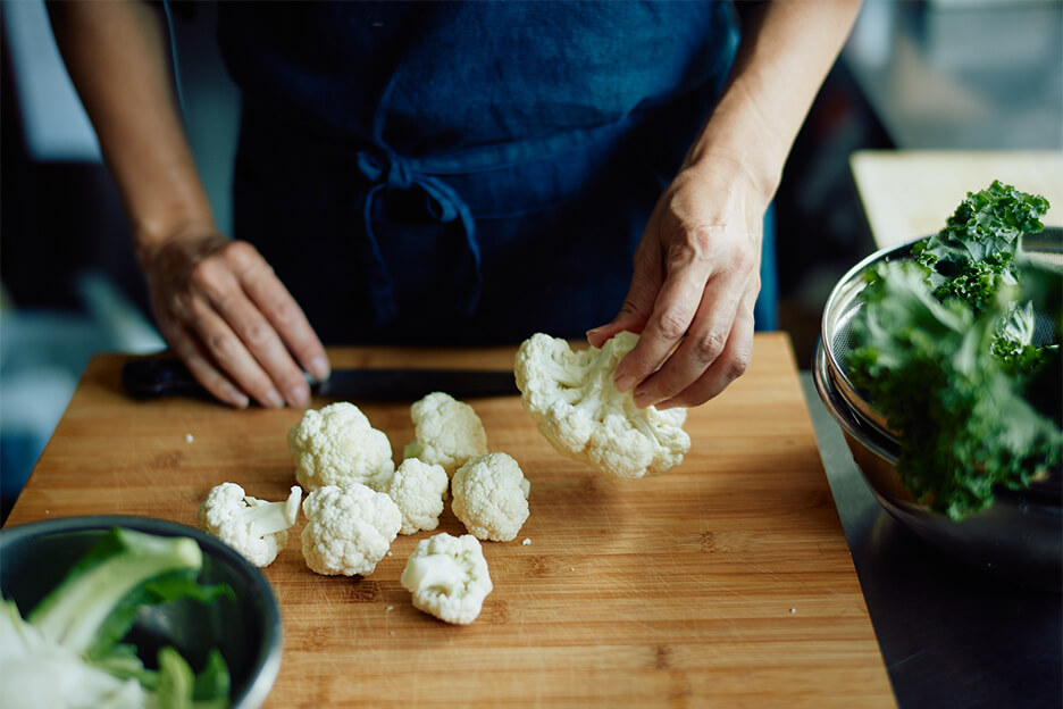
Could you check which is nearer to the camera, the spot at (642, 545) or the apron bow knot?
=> the spot at (642, 545)
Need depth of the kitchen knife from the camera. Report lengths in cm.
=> approximately 94.9 cm
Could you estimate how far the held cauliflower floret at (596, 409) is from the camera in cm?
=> approximately 84.8 cm
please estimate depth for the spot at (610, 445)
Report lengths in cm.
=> approximately 82.4 cm
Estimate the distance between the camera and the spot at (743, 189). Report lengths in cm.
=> approximately 86.9 cm
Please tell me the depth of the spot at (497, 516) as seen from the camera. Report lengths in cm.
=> approximately 81.1 cm
